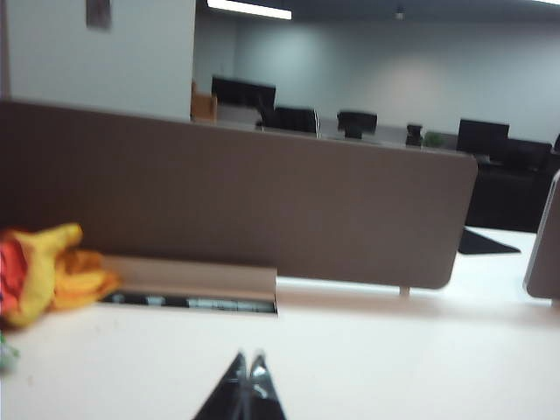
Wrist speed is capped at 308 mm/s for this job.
[request] Estimate how far the divider panel at [237, 206] lies from the yellow cloth at [52, 272] in the physical scene. Give it in mm. Just the number.
[reply] 360
[request] distance from camera to the yellow cloth at [52, 272] in mm? Just the number.
[reply] 713
[request] Estimate the distance between the camera and the divider panel at [237, 206]. Give it in mm. Just the number.
[reply] 847
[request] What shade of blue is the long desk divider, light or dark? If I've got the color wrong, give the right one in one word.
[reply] Brown
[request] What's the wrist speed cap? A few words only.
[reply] 308 mm/s
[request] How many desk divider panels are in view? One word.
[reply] Two
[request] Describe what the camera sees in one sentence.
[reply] A white desk with brown divider panels and a bright yellow, orange and red cloth-like item at the left, with monitors and chairs in an office behind and dark gripper tips at the bottom.
